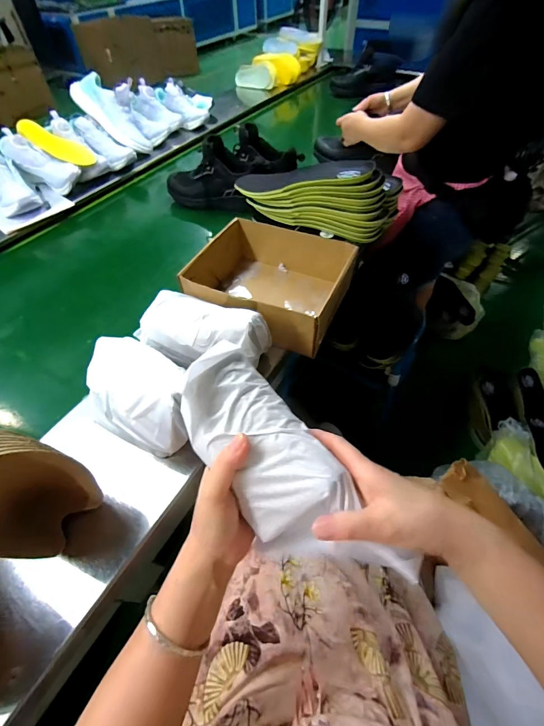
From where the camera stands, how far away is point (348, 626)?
45.1 cm

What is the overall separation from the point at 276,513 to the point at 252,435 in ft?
0.230

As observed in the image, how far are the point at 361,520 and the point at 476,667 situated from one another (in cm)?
60.8

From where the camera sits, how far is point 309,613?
46.5 cm

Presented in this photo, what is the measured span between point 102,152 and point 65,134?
0.320 feet

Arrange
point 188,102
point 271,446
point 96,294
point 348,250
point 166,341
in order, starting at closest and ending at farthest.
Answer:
point 271,446
point 166,341
point 348,250
point 96,294
point 188,102

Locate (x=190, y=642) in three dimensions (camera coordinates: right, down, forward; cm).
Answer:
(-6.7, 23.0, 27.5)

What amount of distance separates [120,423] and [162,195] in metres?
0.966

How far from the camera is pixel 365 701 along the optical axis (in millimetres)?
365

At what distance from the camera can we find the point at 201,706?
0.390 metres

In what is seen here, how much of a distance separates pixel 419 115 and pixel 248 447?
0.751 m

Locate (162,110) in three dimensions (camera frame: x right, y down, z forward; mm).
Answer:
(-374, -862, 1143)

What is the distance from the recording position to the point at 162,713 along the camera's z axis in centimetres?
26.2

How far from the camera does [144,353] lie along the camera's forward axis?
494 mm

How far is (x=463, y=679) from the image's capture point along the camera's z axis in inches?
23.42

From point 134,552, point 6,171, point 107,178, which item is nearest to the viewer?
point 134,552

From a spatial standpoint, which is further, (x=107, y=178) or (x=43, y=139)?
(x=107, y=178)

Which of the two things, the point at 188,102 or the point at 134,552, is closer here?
the point at 134,552

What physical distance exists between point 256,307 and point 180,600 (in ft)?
1.286

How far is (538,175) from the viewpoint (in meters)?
1.702

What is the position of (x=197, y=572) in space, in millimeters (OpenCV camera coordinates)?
(-63, 179, 286)

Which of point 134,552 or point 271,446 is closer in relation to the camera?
point 271,446

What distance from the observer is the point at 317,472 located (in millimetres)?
277
